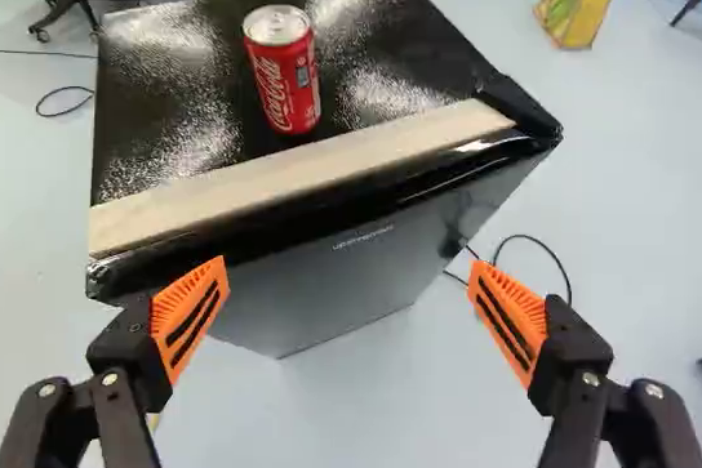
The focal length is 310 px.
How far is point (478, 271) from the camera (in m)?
0.170
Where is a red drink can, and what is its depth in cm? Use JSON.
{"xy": [287, 79], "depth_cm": 26.7}
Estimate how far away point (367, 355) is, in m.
0.942
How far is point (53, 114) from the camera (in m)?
1.412
